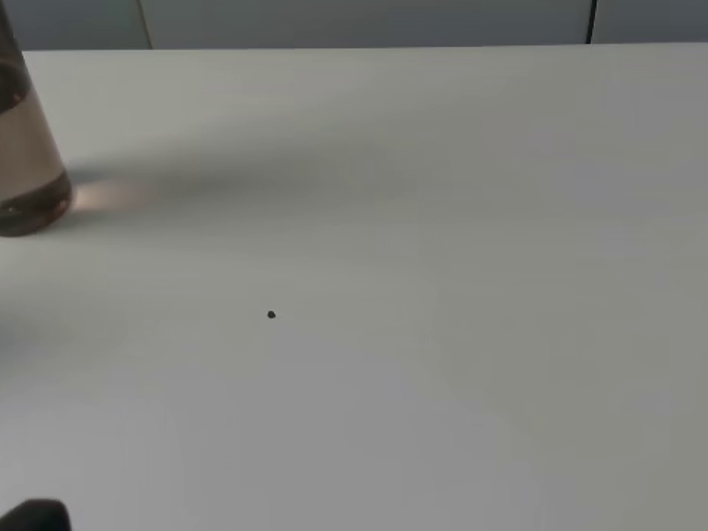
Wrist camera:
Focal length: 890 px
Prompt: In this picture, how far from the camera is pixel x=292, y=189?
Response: about 476 millimetres

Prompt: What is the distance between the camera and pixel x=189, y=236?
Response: about 448 millimetres

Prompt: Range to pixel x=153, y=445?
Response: about 342 millimetres

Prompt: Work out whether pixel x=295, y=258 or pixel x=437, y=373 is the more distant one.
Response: pixel x=295, y=258

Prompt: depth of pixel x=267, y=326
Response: about 392 millimetres

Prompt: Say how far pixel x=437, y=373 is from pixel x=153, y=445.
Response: about 115 millimetres

